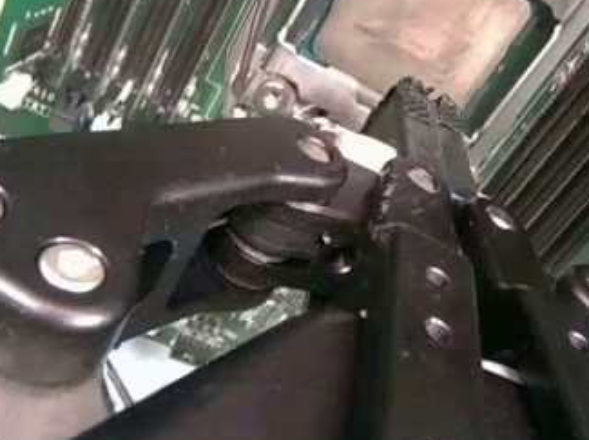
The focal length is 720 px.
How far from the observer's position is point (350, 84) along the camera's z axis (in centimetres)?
18.3

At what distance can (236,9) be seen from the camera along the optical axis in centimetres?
17.9

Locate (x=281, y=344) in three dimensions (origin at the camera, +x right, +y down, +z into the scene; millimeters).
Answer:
(-1, 13, 79)

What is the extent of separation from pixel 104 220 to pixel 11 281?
14mm

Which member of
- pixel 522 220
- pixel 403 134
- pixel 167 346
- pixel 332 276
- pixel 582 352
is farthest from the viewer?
pixel 167 346

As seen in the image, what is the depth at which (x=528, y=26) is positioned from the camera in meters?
0.17

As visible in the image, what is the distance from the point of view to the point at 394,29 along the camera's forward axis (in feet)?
0.56

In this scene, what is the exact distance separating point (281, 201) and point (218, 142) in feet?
0.04

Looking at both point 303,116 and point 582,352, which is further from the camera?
point 303,116

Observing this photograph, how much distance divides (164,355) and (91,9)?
136mm

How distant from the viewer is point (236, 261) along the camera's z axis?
108 mm

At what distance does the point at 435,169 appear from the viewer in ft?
0.43

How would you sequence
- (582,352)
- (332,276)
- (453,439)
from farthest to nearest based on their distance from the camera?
(332,276)
(582,352)
(453,439)

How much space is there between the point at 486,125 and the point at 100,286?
14.2 cm

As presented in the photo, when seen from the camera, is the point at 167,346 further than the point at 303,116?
Yes

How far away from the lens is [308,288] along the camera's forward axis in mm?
114

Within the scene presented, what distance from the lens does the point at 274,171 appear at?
0.10m

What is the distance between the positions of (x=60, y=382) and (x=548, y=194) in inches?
6.48

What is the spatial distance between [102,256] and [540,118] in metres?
0.15

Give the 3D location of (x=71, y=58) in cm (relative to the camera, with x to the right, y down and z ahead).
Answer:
(-5.6, -4.1, 18.6)

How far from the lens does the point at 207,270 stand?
0.356 ft

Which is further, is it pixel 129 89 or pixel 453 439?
pixel 129 89

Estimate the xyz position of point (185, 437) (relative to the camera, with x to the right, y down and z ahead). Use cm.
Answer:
(-0.9, 1.9, 6.4)
